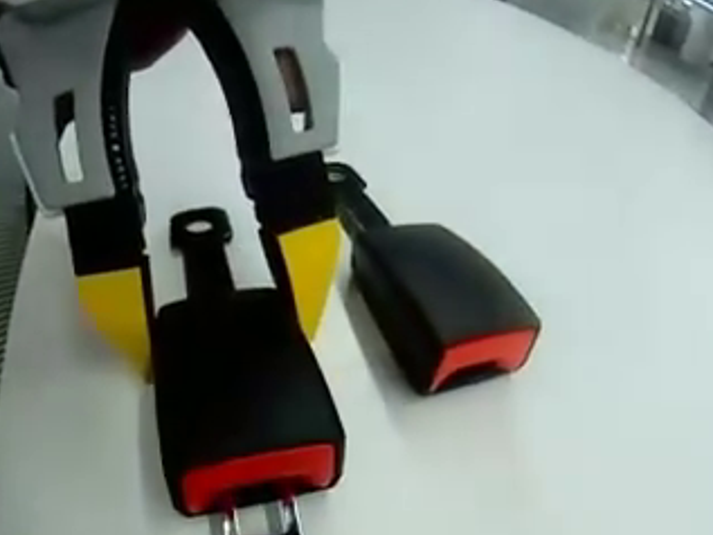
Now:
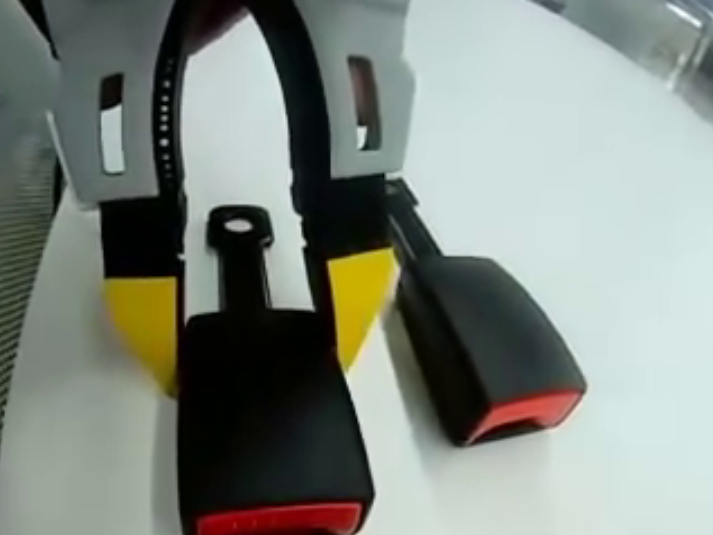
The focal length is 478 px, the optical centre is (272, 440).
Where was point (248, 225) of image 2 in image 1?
[208, 225]
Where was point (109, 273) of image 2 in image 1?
[78, 272]
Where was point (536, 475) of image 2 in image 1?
[507, 418]
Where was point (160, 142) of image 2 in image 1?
[112, 148]
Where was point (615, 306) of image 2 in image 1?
[569, 258]
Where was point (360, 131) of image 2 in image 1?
[296, 117]
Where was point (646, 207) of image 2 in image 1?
[593, 166]
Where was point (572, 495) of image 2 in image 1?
[546, 433]
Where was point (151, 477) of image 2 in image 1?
[136, 458]
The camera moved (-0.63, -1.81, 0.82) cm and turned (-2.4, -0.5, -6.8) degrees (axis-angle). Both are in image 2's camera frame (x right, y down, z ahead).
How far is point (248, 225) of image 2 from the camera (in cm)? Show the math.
In image 1: (208, 225)
Lens distortion: too large to triangulate
Depth ≈ 19.5 cm
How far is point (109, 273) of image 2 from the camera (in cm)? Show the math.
In image 1: (78, 272)
Lens distortion: too large to triangulate
Depth ≈ 12.0 cm
